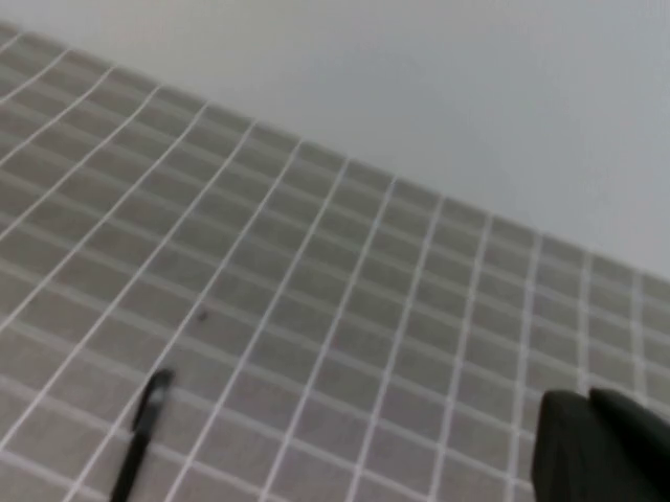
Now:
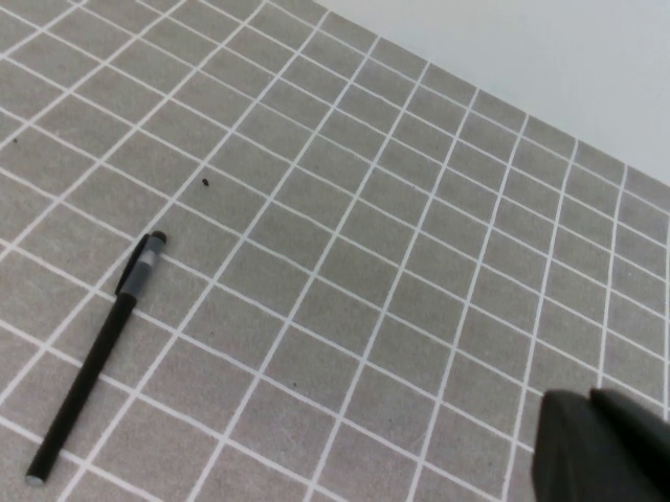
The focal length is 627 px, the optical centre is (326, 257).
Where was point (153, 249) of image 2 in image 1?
[161, 386]
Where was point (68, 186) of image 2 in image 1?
[82, 337]
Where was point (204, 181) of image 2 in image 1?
[200, 317]
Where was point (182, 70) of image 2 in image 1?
[174, 214]
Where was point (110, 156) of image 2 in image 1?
[115, 305]
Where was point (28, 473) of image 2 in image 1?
out of view
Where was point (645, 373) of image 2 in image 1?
hidden
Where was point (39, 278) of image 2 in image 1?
[64, 426]
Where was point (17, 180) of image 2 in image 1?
[38, 337]
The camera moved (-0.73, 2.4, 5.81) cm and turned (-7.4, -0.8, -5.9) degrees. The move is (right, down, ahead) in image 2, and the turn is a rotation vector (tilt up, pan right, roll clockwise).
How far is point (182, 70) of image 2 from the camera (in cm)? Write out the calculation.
Match in image 1: (174, 214)
Lens distortion: small
Without the rotation = (174, 214) rotated by (7.4, 0.8, 5.9) degrees = (190, 117)
Disparity in y = 117 - 70 = 47 px
Pixels from centre = 117 - 257 = -140 px
Depth = (focal length * move down - pixels from centre * move ahead) / disparity = (627 * 2.4 - (-140) * 5.81) / 47 = (1504.8 - (-813.4)) / 47 = 2318.2 / 47 = 49.3 cm
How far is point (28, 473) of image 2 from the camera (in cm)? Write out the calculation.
Match in image 1: out of view, so can't triangulate
Depth by eye ≈ 27.5 cm
